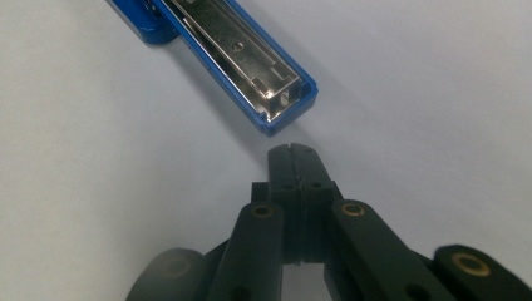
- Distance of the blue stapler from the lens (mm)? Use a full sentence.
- Looking through the camera, the blue stapler is about 92 mm away.
